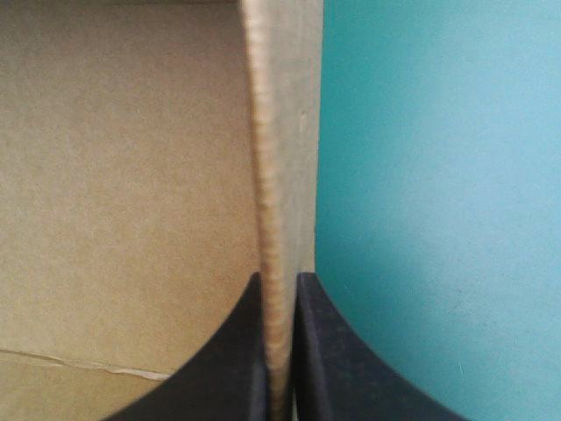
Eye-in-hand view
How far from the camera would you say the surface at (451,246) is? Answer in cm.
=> Its depth is about 36.0 centimetres.
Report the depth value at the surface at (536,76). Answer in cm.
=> Somewhere near 37.8 centimetres.
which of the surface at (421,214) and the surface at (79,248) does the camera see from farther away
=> The surface at (421,214) sits farther back.
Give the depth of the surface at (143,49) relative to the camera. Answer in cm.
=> The camera is 19.4 centimetres from the surface at (143,49).
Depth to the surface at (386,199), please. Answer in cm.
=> 38.8 centimetres, roughly.
